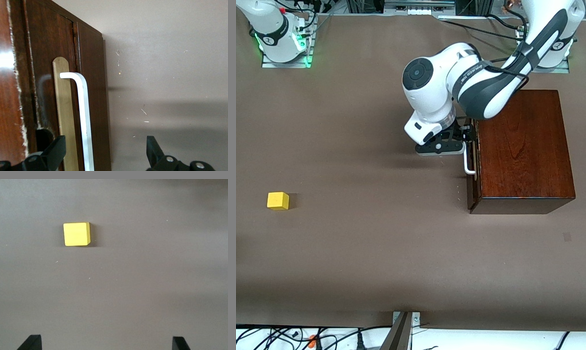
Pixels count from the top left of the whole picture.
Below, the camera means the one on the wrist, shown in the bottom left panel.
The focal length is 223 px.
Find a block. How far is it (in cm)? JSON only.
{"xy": [76, 234], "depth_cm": 48.1}
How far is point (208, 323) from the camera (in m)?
0.560
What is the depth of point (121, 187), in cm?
50.6
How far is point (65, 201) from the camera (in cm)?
51.8
